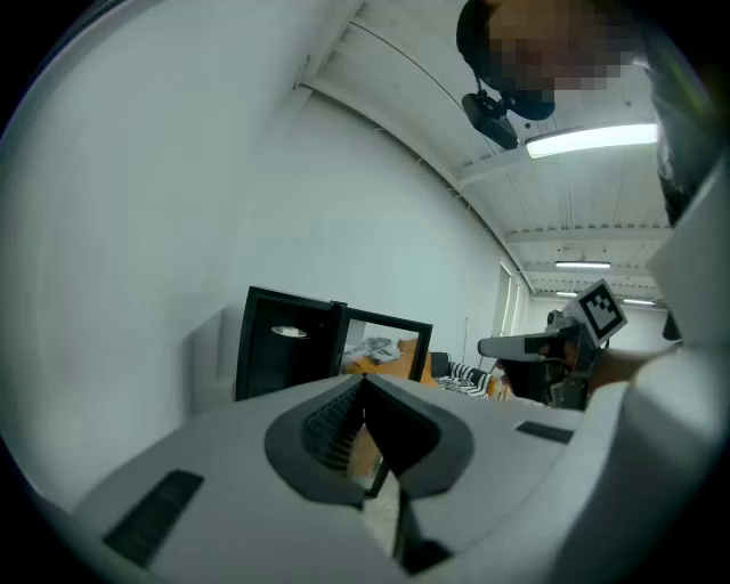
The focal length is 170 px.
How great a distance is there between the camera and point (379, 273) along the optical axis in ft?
4.642

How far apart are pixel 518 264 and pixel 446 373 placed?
11.428ft

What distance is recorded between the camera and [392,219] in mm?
1463

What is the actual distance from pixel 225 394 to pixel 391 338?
113.6 cm

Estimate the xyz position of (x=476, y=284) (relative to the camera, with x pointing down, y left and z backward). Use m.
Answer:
(-0.105, -1.693, -2.355)

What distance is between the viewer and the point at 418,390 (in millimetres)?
85

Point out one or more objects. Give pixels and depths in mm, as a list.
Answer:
- cabinet (285, 354): 844 mm

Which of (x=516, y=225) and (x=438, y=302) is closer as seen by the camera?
(x=438, y=302)

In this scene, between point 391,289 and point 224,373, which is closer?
point 224,373

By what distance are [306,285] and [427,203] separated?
152.3 cm

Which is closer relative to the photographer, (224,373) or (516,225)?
(224,373)

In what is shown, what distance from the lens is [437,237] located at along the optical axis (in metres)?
1.803

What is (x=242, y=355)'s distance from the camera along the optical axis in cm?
52.4

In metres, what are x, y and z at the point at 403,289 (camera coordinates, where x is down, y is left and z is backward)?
(-0.022, -0.354, -1.568)

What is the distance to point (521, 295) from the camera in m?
4.105

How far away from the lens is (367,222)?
52.46 inches

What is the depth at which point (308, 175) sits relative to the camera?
1058 millimetres

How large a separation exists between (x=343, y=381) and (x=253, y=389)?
1017 millimetres
